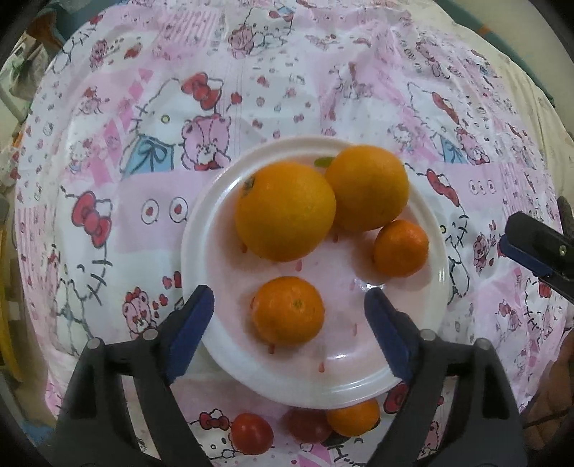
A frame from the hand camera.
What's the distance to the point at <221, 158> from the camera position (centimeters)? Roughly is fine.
Approx. 16 centimeters
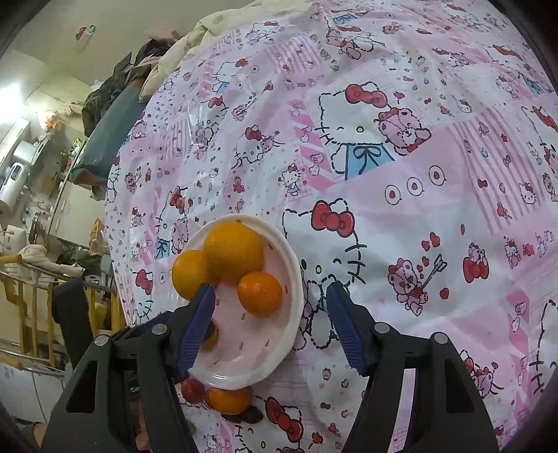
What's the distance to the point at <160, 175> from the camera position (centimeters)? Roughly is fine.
Approx. 40 centimeters
